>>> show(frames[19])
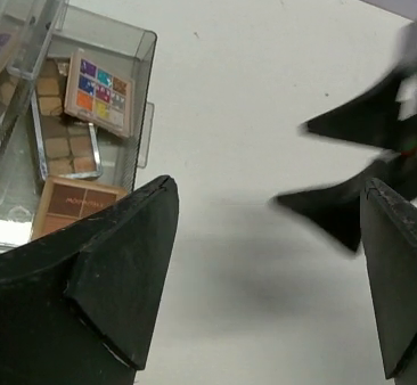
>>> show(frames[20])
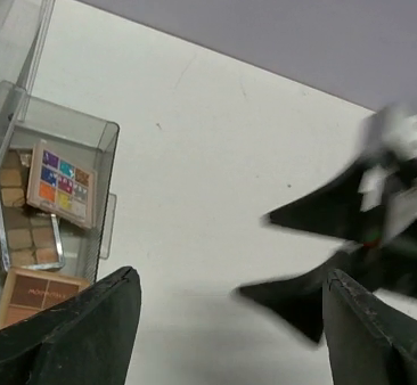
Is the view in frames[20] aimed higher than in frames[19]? yes
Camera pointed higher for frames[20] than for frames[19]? yes
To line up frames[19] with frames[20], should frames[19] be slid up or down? down
